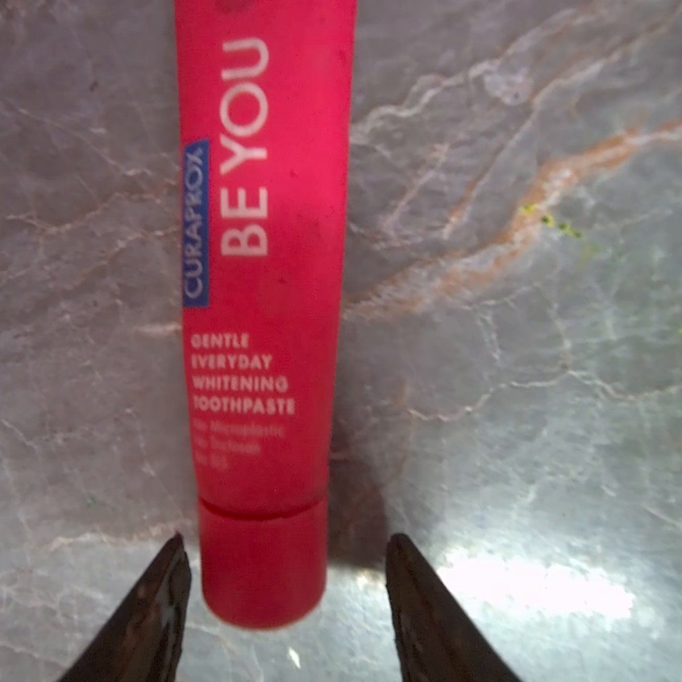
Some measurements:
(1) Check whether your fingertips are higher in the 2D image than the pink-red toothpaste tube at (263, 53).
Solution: no
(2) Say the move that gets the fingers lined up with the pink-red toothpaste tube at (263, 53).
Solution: left by 0.5 centimeters and up by 10.1 centimeters
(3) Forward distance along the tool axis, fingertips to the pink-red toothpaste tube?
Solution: 2.7 centimeters
